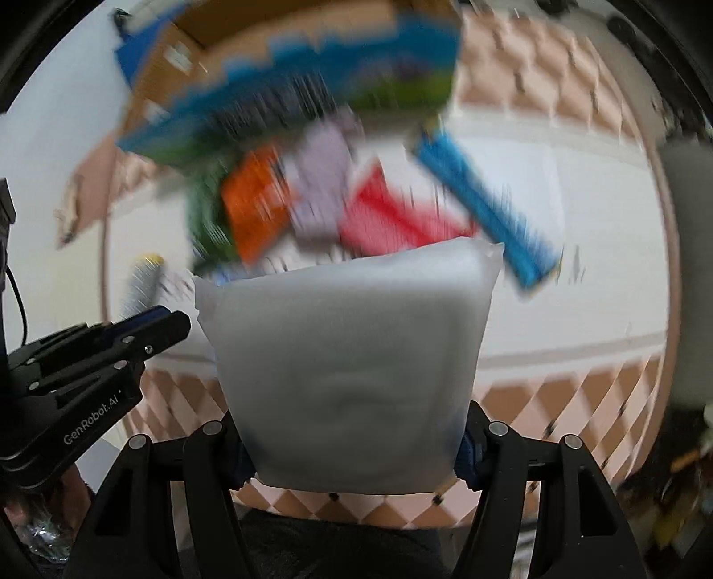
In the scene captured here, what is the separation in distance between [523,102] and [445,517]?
52.2cm

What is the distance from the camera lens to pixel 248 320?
0.245 ft

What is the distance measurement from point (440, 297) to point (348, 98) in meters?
0.27

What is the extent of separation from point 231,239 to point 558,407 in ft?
1.34

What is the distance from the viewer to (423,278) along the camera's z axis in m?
0.07

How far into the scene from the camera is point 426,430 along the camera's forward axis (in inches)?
3.11

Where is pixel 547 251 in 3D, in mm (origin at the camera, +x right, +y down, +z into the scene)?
(193, -49, 226)

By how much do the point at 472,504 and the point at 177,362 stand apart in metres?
0.43

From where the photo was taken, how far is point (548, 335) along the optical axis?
23.0cm

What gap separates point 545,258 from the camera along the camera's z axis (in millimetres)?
226

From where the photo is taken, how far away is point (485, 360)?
0.799 ft

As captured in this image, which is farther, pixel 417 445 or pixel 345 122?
pixel 345 122

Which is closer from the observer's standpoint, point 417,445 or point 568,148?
point 417,445

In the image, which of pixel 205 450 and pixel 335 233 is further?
pixel 335 233

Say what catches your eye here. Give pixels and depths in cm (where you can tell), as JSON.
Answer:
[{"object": "box", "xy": [187, 54]}, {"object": "white pack", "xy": [352, 365], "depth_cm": 7.4}, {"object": "bench", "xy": [579, 312], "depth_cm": 22.1}]

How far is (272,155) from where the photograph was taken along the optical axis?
263 mm

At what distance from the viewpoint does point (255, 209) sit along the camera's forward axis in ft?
0.85

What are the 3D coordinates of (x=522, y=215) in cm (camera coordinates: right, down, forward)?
(16.6, -8.5, 22.9)
